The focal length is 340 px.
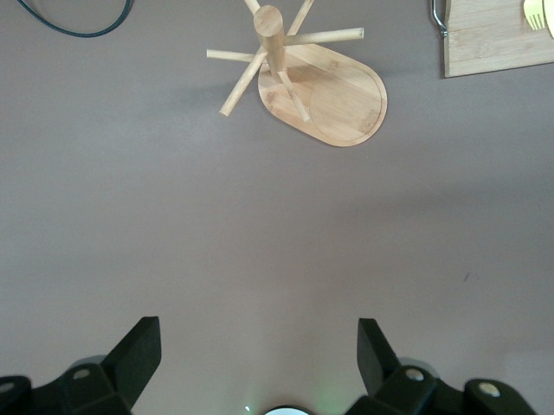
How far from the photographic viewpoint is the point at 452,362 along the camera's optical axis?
2.196 feet

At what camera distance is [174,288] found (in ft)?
2.146

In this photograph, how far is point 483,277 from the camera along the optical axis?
62.5cm

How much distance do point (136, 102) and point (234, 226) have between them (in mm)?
276

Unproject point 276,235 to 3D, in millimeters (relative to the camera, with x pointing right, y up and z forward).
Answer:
(-6, -45, 622)

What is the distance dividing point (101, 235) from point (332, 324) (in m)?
0.478

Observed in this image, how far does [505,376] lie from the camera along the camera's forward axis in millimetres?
671

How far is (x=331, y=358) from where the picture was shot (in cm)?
67.7

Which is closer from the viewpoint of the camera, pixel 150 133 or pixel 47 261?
pixel 150 133

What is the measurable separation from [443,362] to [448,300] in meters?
0.138

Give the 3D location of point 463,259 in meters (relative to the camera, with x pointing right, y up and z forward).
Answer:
(0.341, -0.090, 0.619)

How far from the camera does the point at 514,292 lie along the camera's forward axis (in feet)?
2.066

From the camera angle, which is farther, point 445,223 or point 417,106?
point 445,223

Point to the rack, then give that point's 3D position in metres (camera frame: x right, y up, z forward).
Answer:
[312, 81], at (0.053, 0.213, 0.548)

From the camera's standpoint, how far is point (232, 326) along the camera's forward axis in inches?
26.33

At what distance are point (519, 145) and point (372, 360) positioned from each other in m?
0.606

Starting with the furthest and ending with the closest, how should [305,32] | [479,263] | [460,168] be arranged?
[479,263], [460,168], [305,32]

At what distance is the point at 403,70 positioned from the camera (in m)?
0.549
